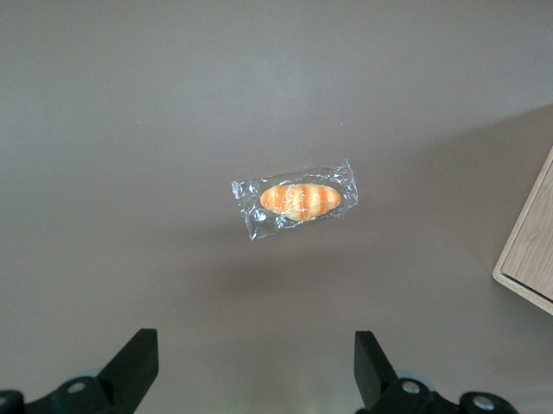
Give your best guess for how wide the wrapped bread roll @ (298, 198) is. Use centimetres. 6.3 centimetres or so.
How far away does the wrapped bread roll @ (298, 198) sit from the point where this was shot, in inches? About 21.9 inches.
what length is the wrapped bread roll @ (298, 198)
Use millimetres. Around 136 millimetres long.
